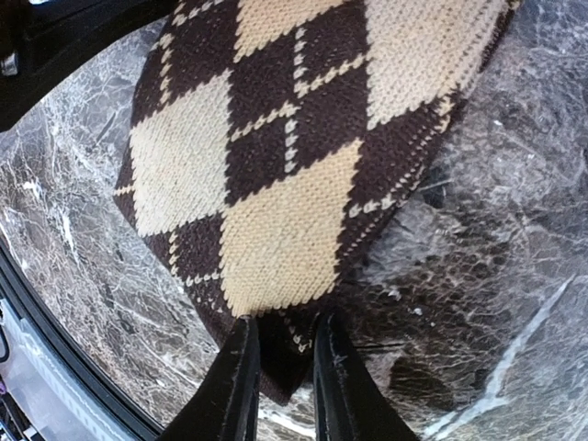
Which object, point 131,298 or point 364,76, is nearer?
point 364,76

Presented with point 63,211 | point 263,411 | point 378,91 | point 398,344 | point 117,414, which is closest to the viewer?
point 378,91

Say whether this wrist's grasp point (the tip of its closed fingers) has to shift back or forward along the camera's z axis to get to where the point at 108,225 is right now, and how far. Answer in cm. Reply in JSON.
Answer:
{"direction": "forward", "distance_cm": 4.0}

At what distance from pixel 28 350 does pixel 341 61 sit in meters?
0.348

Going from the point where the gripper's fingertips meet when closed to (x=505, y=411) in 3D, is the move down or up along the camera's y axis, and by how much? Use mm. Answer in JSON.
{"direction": "down", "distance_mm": 33}

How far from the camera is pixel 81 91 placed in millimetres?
112

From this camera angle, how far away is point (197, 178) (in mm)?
81

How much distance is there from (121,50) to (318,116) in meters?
0.088

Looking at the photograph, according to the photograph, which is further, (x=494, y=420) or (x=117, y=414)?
(x=117, y=414)

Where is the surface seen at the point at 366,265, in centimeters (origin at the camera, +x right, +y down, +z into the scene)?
(2.2, 1.2, 8.2)

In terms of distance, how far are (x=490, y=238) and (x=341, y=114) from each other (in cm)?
4.8

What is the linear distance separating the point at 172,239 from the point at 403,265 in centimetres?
6.6

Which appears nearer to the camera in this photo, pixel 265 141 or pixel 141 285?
pixel 265 141

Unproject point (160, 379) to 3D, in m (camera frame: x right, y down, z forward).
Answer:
(-0.061, 0.078, 0.133)

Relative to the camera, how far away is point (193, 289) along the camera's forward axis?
91 mm

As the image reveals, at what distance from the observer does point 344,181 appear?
6.9 cm

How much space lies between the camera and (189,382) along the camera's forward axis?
0.124m

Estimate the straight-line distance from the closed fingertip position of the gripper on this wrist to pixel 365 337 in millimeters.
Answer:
24

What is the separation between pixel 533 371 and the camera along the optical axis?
0.223 ft

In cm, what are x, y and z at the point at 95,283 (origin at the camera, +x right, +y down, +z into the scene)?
(-9.5, 3.1, 13.6)

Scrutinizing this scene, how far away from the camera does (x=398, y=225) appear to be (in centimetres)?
7.7

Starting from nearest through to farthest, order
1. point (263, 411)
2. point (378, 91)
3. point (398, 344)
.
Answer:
1. point (378, 91)
2. point (398, 344)
3. point (263, 411)

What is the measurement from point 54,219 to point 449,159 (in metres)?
0.181

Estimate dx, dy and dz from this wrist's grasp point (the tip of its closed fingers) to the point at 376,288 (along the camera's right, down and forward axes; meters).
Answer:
(0.024, -0.011, 0.002)

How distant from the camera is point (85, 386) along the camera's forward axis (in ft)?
0.598

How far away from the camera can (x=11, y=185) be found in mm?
162
